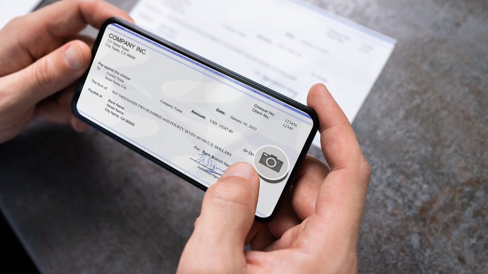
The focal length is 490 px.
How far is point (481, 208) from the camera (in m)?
0.34
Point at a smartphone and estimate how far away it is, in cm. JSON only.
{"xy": [191, 113], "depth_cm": 31.5}
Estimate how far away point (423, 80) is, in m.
0.38
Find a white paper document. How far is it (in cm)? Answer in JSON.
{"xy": [262, 32], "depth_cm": 40.3}
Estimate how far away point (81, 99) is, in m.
0.34
